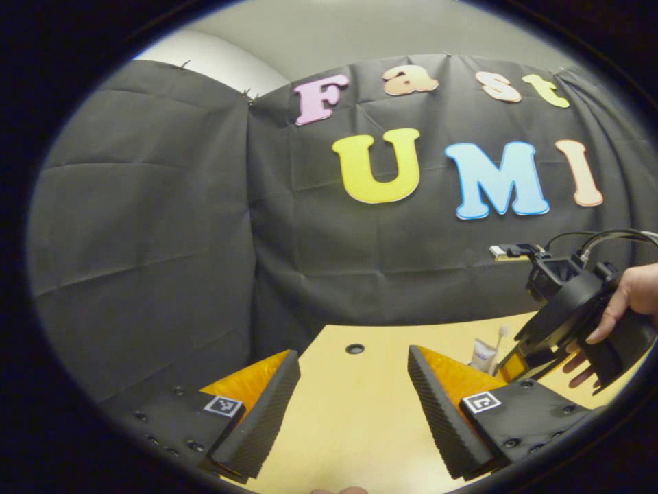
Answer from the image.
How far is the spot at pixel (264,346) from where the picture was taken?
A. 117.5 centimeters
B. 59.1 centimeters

A

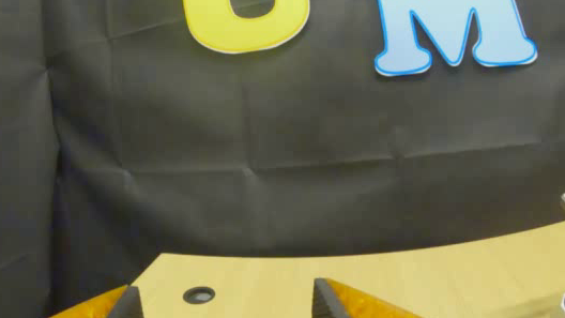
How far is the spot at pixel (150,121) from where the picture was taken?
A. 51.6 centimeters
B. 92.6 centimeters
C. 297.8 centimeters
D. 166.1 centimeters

B

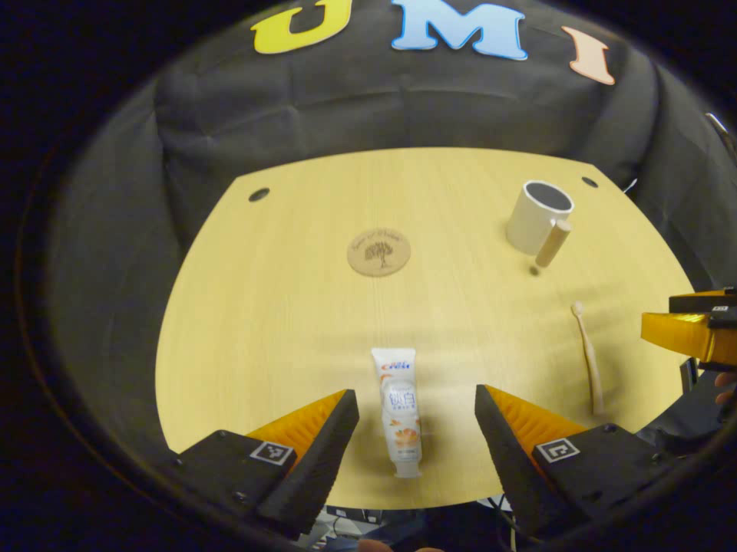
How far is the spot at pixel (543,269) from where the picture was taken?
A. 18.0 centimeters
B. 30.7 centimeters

B

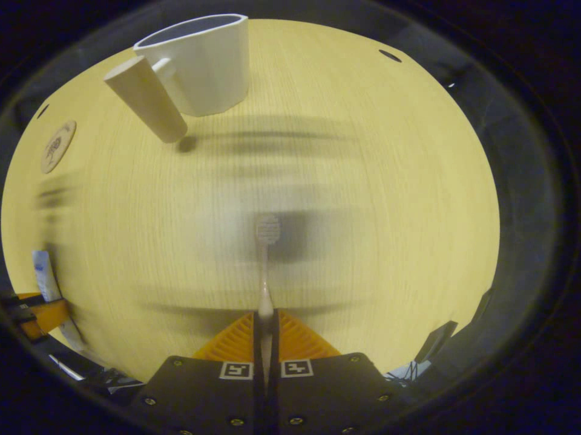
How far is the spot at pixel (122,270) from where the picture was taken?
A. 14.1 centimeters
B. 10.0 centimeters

B

